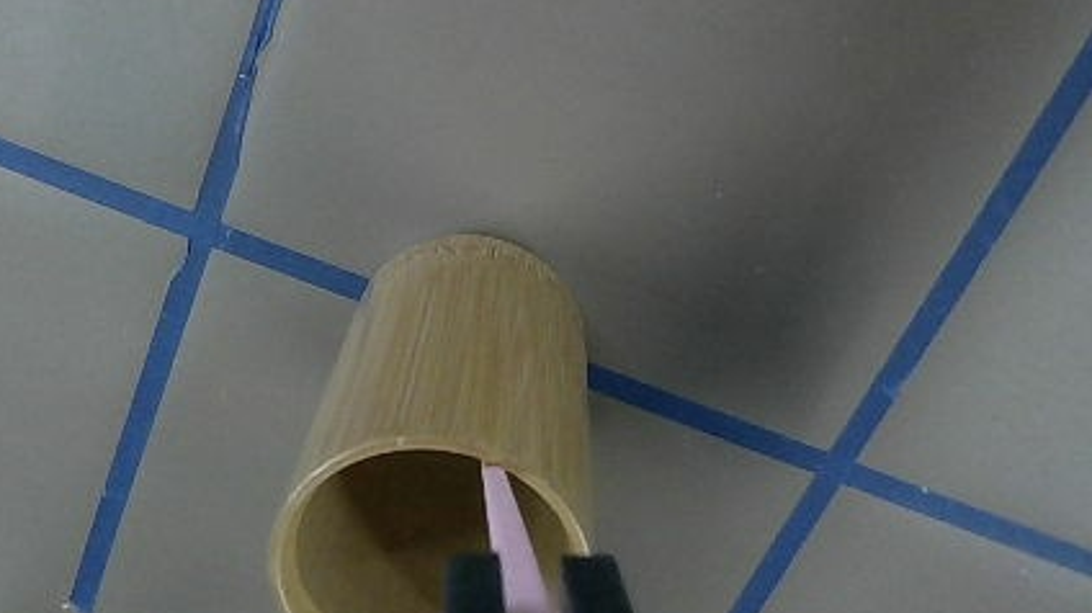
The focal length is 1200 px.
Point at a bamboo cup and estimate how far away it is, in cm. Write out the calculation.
Pixel: (454, 379)
Opposite edges: (314, 418), (589, 522)
Apparent span = sqrt((589 - 314)**2 + (522 - 418)**2) = 294 px
True span ~ 7.6 cm
Depth = focal length * true span / apparent span = 1200 * 7.6 / 294 = 31.0 cm
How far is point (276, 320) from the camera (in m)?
0.42
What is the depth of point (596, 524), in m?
0.44
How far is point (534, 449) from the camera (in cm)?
28.4
